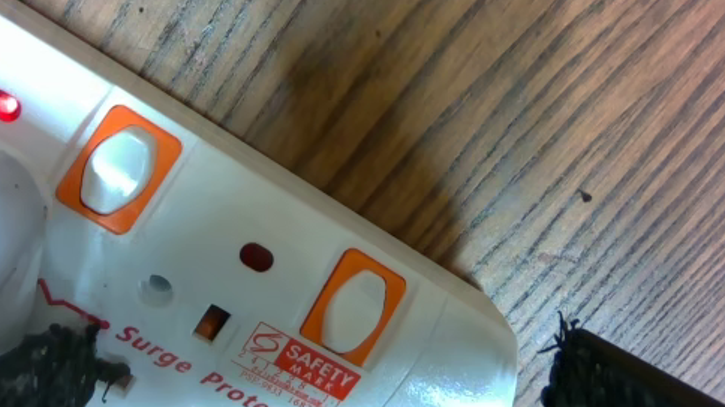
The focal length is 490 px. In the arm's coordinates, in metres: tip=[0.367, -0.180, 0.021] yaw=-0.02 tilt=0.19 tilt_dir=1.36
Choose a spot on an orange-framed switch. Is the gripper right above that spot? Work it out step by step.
Orange-framed switch: pixel (119, 166)
Spot straight below the gripper: (322, 335)
Gap right in the image ≈ -0.040 m
Gap up in the image ≈ 0.036 m
Image right, in the arm's axes = (cos(yaw), sin(yaw)) = (cos(-0.02), sin(-0.02)) = (1.000, -0.020)
Image up, in the arm's axes = (-sin(yaw), cos(yaw)) = (0.020, 1.000)
Move = gap right × image right + gap up × image up = -0.040 × (1.000, -0.020) + 0.036 × (0.020, 1.000) = (-0.039, 0.037) m
Goal = tip + move = (0.367, -0.180) + (-0.039, 0.037) = (0.328, -0.143) m
Distance to move = √((-0.039)² + 0.037²) = 0.054 m
Lined up (within 0.02 m)? 0.054 ≥ 0.02, so no
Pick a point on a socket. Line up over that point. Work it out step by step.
Socket: pixel (297, 268)
Spot straight below the gripper: (322, 335)
Gap right in the image ≈ -0.005 m
Gap up in the image ≈ 0.015 m
Image right, in the arm's axes = (cos(yaw), sin(yaw)) = (cos(-0.02), sin(-0.02)) = (1.000, -0.020)
Image up, in the arm's axes = (-sin(yaw), cos(yaw)) = (0.020, 1.000)
Move = gap right × image right + gap up × image up = -0.005 × (1.000, -0.020) + 0.015 × (0.020, 1.000) = (-0.005, 0.015) m
Goal = tip + move = (0.367, -0.180) + (-0.005, 0.015) = (0.362, -0.165) m
Distance to move = √((-0.005)² + 0.015²) = 0.016 m
Lined up to begin with (within 0.02 m)? 0.016 < 0.02, so yes
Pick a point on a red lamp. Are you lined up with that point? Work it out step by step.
Red lamp: pixel (2, 103)
Spot straight below the gripper: (322, 335)
Gap right in the image ≈ -0.060 m
Gap up in the image ≈ 0.048 m
Image right, in the arm's axes = (cos(yaw), sin(yaw)) = (cos(-0.02), sin(-0.02)) = (1.000, -0.020)
Image up, in the arm's axes = (-sin(yaw), cos(yaw)) = (0.020, 1.000)
Move = gap right × image right + gap up × image up = -0.060 × (1.000, -0.020) + 0.048 × (0.020, 1.000) = (-0.059, 0.049) m
Goal = tip + move = (0.367, -0.180) + (-0.059, 0.049) = (0.308, -0.131) m
Distance to move = √((-0.059)² + 0.049²) = 0.077 m
Lined up (within 0.02 m)? 0.077 ≥ 0.02, so no
